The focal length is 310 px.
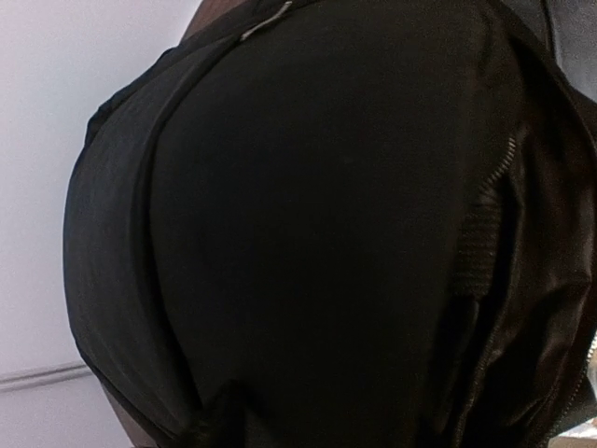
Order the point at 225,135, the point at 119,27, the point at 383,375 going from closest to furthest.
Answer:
the point at 383,375 < the point at 225,135 < the point at 119,27

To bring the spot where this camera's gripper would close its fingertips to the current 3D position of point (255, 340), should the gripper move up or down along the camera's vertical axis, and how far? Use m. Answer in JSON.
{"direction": "up", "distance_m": 0.025}

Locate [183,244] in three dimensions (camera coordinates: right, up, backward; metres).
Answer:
(-0.040, -0.003, -0.097)

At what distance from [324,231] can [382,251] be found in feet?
0.046

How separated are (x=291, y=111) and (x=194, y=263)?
0.177ft

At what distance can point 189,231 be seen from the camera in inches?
3.76

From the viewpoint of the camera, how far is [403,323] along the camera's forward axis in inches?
2.31

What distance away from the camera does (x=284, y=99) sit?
0.082 m

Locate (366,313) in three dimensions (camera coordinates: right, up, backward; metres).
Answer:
(0.012, -0.016, -0.063)

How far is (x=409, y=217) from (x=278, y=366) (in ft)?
0.155

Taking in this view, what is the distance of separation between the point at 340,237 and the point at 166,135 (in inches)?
3.44

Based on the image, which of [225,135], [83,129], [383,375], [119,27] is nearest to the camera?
[383,375]

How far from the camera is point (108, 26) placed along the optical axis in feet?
0.908

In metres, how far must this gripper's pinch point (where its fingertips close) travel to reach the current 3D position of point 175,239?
0.069

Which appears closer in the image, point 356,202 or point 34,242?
point 356,202

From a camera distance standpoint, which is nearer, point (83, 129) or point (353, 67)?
point (353, 67)

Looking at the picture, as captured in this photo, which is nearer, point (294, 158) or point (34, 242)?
point (294, 158)

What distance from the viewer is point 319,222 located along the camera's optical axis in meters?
0.070

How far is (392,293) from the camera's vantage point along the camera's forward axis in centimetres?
6.1

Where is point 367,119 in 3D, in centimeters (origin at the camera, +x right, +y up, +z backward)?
(1.4, 2.6, -6.8)

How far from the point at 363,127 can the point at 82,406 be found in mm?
758

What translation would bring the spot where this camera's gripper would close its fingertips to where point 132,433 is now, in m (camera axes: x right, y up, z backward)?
(-0.318, -0.312, -0.341)

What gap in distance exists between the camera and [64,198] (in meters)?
0.365

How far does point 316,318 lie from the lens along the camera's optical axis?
0.068 m

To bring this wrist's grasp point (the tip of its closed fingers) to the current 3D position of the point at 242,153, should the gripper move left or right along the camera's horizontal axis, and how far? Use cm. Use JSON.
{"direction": "left", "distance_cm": 1.9}

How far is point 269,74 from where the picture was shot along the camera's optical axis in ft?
0.289

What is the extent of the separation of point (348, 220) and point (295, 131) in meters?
0.028
